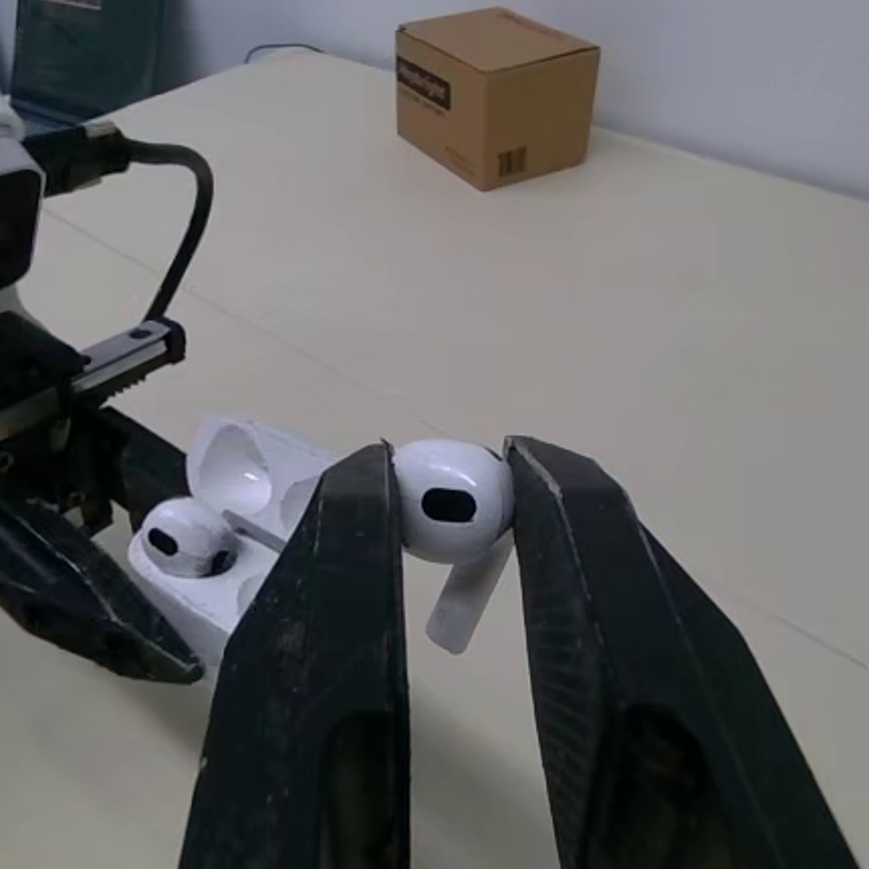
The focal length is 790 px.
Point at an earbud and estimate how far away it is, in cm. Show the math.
Pixel: (190, 541)
Edges: (155, 507), (219, 571)
Size in pixels = sqrt((219 - 155)^2 + (571 - 507)^2) = 91 px
Actual size: about 1.7 cm
Distance from the camera = focal length * actual size / size in pixels = 790 * 1.7 / 91 = 14.8 cm
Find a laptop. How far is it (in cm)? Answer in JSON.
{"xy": [91, 11], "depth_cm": 108.2}
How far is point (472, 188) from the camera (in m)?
0.646
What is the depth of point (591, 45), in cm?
62.7
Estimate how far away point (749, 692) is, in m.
0.062
